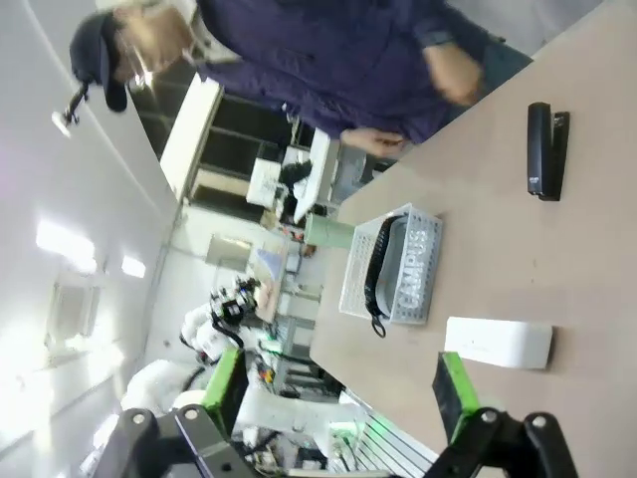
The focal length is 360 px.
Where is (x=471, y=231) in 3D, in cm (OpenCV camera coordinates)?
(27.1, -3.3, 57.8)

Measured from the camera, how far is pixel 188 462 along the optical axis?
8.8 centimetres

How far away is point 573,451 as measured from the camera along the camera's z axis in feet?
0.868

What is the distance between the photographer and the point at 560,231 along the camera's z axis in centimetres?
36.3

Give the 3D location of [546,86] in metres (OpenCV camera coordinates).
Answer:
(0.328, -0.230, 0.395)

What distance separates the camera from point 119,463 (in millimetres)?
72

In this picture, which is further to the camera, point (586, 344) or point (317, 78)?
point (317, 78)

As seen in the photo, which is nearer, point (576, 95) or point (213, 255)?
point (576, 95)

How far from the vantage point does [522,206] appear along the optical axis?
44.6 centimetres

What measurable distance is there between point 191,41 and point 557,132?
0.683m

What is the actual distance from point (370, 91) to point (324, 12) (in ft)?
0.647

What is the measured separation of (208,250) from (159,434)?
5683 millimetres

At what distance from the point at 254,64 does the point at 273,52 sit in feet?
0.206

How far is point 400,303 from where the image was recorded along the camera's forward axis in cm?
65.0

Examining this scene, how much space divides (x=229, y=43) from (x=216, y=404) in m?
0.721

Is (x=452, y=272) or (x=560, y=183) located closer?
(x=560, y=183)

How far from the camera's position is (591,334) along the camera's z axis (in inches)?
11.43

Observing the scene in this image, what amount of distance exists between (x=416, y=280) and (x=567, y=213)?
33.3 centimetres

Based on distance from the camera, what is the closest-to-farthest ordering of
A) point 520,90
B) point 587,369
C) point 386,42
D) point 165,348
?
1. point 587,369
2. point 520,90
3. point 386,42
4. point 165,348

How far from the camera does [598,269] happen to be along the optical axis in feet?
0.970

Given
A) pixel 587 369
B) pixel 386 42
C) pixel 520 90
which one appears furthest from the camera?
pixel 386 42

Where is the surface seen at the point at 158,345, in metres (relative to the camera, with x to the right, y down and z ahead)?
(-2.494, 1.532, 5.414)

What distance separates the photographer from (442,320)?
630 mm
